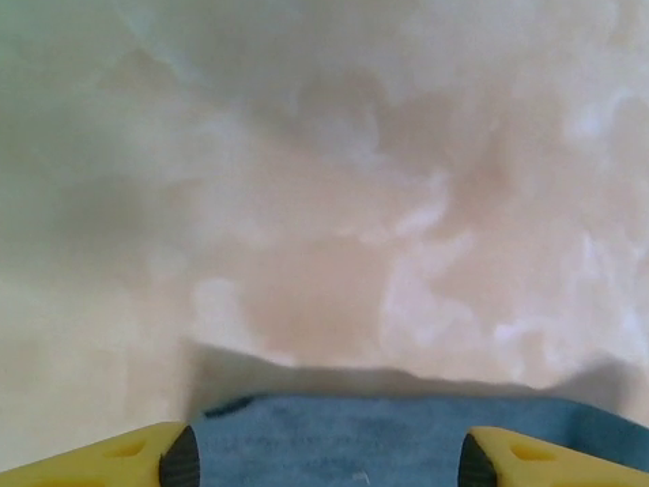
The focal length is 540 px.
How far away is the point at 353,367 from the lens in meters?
0.144

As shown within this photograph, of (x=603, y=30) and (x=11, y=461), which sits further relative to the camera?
(x=603, y=30)

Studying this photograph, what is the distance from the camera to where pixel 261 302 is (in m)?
0.135

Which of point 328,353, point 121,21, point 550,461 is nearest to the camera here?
point 550,461

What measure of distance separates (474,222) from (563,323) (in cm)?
4.6

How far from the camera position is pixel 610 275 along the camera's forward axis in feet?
0.554

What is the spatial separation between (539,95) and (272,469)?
0.127 meters

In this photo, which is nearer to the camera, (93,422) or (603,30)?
(93,422)

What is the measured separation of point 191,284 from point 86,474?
0.202ft

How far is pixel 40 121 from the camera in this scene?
0.116 metres

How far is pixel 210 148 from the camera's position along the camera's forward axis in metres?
0.128

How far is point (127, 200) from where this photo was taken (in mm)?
123

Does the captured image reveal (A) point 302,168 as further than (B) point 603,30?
No

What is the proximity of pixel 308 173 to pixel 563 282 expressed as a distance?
0.088 m

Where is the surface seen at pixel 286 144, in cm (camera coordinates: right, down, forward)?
(-0.9, -2.4, 13.3)

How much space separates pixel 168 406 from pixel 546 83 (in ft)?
0.447

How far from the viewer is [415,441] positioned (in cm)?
14.9

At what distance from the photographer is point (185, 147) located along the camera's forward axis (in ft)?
0.414

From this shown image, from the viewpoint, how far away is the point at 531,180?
156 mm

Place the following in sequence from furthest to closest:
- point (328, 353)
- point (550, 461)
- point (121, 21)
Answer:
point (328, 353) → point (121, 21) → point (550, 461)

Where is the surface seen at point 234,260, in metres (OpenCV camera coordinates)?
(-0.022, 0.004, 0.132)

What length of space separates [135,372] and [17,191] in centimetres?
4.9

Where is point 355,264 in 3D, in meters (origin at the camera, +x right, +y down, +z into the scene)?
(0.008, 0.006, 0.142)
